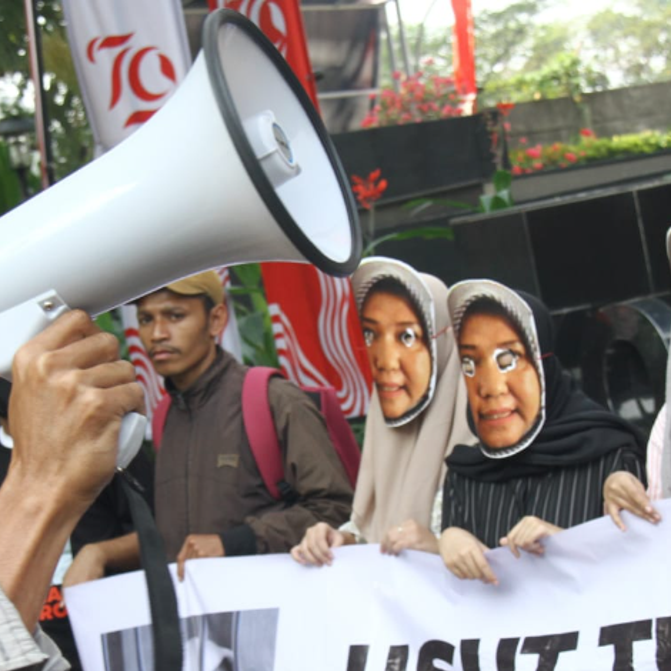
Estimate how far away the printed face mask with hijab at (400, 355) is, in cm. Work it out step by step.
Endpoints: (376, 289), (404, 416)
True size ≈ 37.1 cm
Size in pixels = √((404 − 376)² + (416 − 289)²) = 130 px
Focal length ≈ 1210 px
Depth = focal length × true size / size in pixels = 1210 × 37.1 / 130 = 345.3 cm
